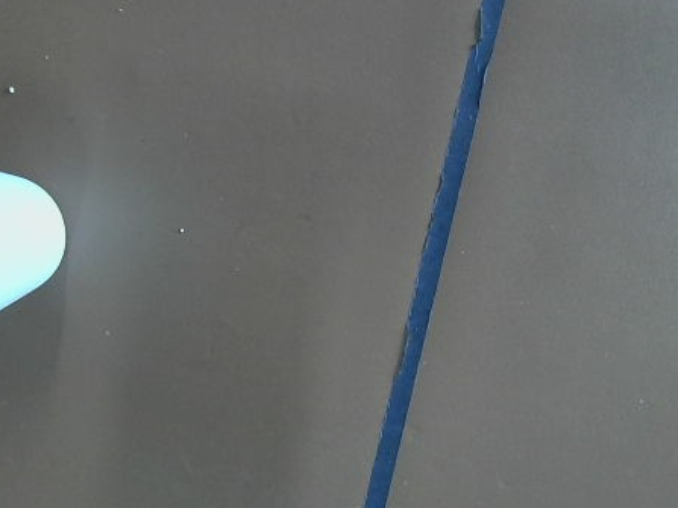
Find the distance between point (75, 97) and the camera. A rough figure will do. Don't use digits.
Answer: Thirty-three centimetres
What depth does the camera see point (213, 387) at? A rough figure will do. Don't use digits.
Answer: Thirty-four centimetres
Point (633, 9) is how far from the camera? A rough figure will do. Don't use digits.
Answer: Thirty-one centimetres
